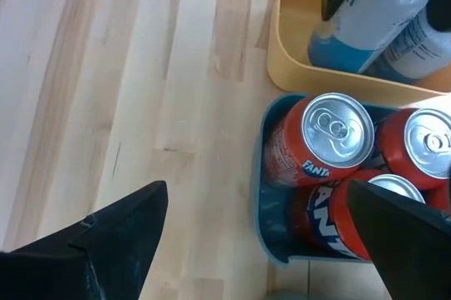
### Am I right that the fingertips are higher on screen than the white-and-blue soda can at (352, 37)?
No

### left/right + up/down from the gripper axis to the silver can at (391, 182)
9.3 centimeters to the right, then 3.0 centimeters down

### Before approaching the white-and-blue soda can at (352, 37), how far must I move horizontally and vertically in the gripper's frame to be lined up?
8.4 centimeters to the right, then 6.4 centimeters up

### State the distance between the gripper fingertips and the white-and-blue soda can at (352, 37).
Roughly 18.2 centimeters

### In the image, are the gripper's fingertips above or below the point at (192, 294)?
Above

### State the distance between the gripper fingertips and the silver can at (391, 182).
Roughly 12.0 centimeters

